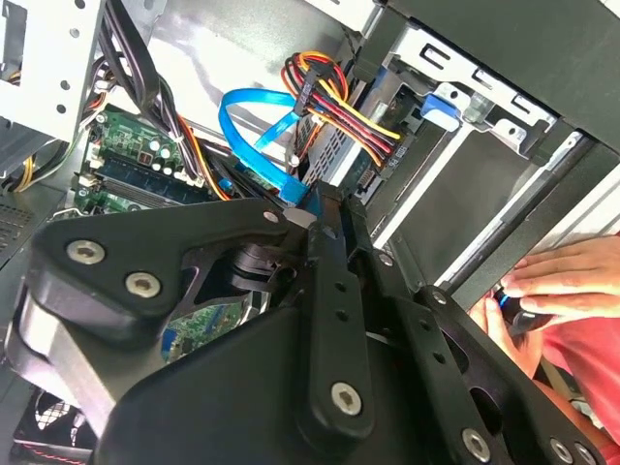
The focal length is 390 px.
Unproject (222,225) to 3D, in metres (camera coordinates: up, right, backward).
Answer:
(0.001, -0.022, -0.097)

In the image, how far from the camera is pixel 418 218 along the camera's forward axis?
0.291 m

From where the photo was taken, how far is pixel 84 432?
0.323m

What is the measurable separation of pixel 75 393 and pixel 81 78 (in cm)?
12.5

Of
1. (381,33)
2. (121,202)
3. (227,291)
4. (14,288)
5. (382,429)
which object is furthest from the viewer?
(121,202)

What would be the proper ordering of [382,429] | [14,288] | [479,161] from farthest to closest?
[14,288] > [479,161] > [382,429]

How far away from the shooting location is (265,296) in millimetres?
112

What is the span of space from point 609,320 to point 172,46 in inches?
27.88

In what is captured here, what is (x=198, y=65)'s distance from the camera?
11.63 inches

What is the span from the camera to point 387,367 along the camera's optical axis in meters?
0.083

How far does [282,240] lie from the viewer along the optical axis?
0.367 feet

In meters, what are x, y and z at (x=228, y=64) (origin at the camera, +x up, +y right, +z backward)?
(0.129, -0.062, -0.296)

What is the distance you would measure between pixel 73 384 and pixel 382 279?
7.9 cm

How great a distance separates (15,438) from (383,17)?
0.380 metres

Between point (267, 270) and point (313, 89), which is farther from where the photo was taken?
point (313, 89)

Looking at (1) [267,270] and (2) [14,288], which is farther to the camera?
(2) [14,288]

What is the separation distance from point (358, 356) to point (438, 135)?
0.453 ft

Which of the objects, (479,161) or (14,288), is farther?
(14,288)

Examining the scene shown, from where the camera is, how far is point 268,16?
280mm

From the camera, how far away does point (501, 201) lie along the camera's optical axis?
210 millimetres

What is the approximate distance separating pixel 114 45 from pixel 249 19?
0.125 meters

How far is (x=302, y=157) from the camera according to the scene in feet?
0.866

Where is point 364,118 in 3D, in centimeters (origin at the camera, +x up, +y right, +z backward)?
(5.0, 2.5, -17.0)
